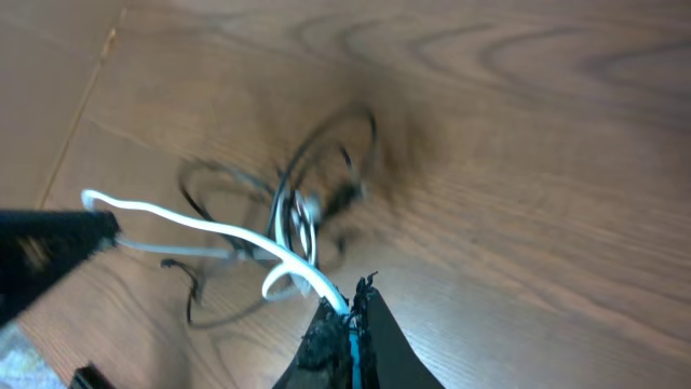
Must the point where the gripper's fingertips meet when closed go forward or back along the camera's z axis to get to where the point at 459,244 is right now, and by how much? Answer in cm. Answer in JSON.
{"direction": "forward", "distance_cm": 28.2}

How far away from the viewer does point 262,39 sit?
1.879 ft

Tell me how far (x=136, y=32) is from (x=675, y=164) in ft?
3.012

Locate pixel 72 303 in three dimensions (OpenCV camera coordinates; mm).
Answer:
(-510, 209, 657)

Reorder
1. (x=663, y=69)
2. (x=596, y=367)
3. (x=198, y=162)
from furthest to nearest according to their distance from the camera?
(x=198, y=162), (x=663, y=69), (x=596, y=367)

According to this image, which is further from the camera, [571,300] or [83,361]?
[83,361]

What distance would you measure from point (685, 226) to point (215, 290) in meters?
0.538

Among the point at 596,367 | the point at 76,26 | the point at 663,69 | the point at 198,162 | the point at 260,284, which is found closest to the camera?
the point at 596,367

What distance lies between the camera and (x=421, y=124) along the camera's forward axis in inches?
16.63

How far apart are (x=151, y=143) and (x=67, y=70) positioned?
1.003 ft

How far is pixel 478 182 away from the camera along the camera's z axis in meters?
0.380

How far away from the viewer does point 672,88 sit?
32.2 cm

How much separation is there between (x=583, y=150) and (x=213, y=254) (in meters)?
0.488

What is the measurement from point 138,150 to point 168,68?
16.8cm

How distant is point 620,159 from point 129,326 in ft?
2.338

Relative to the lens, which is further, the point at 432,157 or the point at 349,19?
the point at 349,19

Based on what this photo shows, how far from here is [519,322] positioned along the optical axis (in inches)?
13.30

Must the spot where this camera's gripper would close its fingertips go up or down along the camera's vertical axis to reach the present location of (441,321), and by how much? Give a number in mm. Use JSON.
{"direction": "down", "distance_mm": 101}

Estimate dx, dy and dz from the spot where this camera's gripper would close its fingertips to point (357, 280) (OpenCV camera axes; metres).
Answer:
(0.019, 0.070, 0.324)

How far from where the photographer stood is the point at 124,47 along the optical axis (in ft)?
2.492

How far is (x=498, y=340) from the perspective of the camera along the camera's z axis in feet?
1.125

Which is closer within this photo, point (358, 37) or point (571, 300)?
point (571, 300)

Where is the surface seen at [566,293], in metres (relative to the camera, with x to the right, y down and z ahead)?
(0.210, 0.094, 0.326)

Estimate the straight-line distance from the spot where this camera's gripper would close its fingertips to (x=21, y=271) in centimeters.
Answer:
20.1

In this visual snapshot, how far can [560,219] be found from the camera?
1.116ft

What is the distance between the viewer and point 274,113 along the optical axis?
52.8 centimetres

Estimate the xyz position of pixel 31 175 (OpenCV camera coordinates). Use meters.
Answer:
(-0.671, -0.037, 0.751)
